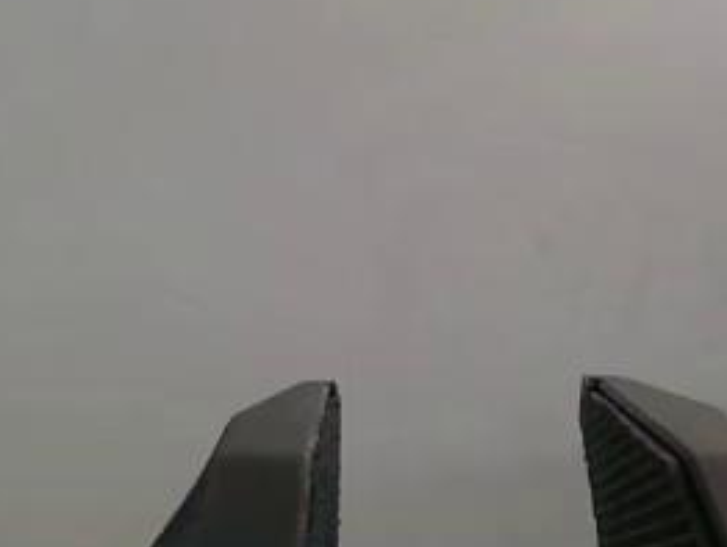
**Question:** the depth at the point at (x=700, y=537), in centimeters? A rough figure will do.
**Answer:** Approximately 7 centimeters.

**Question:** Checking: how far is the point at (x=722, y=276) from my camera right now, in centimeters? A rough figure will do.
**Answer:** Approximately 22 centimeters.

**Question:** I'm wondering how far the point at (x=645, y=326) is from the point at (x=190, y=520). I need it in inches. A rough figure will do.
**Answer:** Approximately 6 inches.

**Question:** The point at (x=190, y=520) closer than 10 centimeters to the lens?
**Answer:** Yes.

